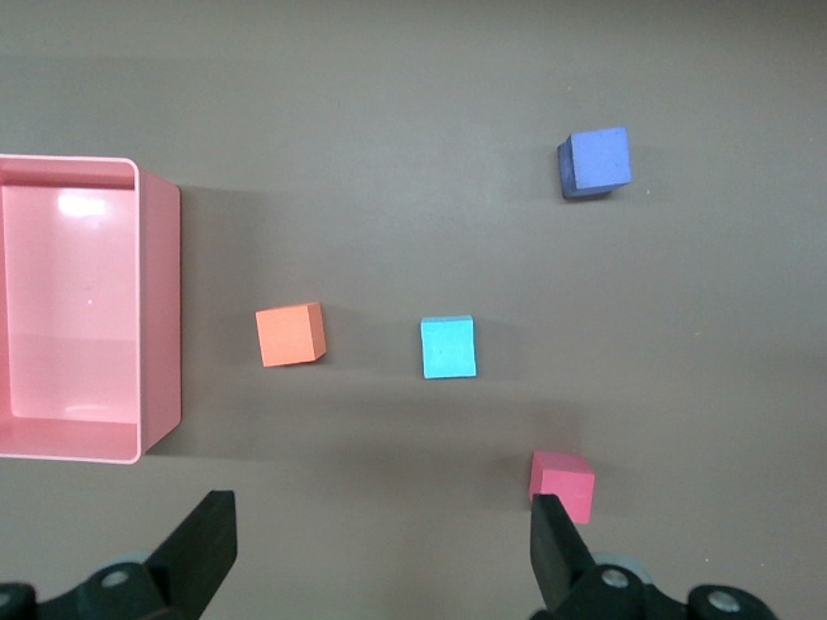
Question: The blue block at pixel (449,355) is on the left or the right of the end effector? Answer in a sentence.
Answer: With the gripper as reference, the blue block at pixel (449,355) sits to the right.

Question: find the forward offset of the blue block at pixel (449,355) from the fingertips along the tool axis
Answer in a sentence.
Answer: Counting only the direction the gripper points, the blue block at pixel (449,355) is ahead of the jaw tips by 38.5 cm.

